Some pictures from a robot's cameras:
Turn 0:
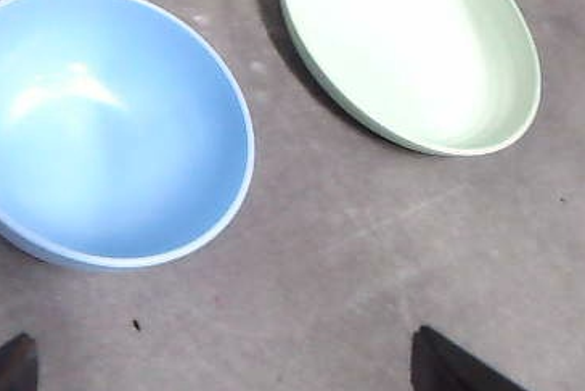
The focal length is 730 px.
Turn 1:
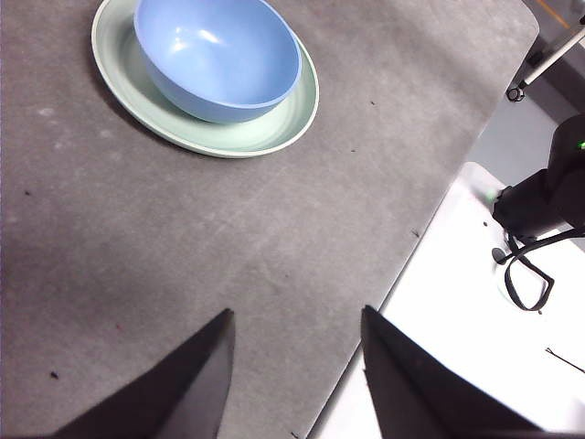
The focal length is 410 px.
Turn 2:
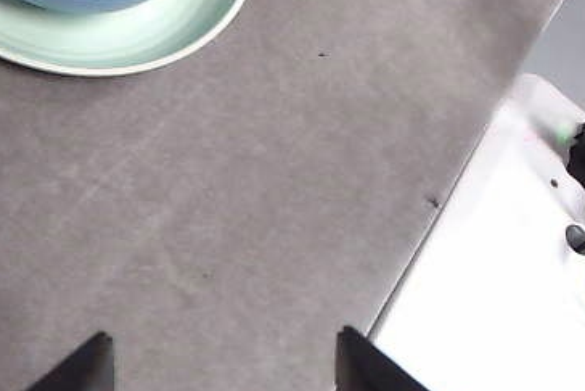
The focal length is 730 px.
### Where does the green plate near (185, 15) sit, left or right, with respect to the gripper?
Left!

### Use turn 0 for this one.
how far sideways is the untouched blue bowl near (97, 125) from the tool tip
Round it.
For the untouched blue bowl near (97, 125): 7 centimeters left.

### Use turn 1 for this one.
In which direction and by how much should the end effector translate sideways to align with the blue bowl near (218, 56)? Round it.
It comes to 8 centimeters left.

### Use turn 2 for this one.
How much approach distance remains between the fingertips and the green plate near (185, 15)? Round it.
Something like 29 centimeters.

